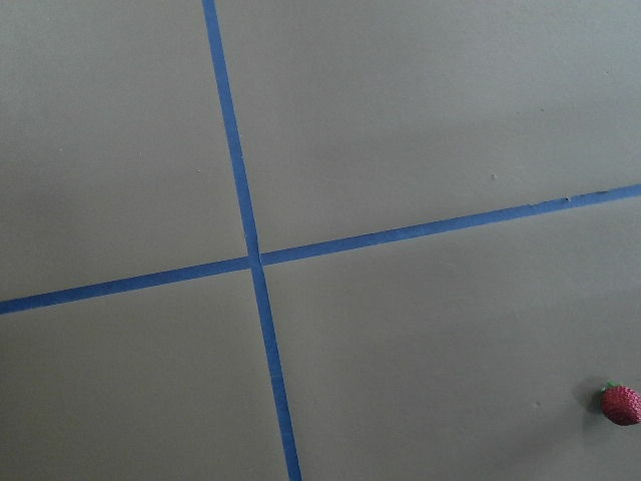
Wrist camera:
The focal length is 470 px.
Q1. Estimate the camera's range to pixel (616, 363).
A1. 388mm

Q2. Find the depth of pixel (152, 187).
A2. 368mm

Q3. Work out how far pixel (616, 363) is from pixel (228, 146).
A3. 367mm

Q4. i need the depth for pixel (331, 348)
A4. 372mm

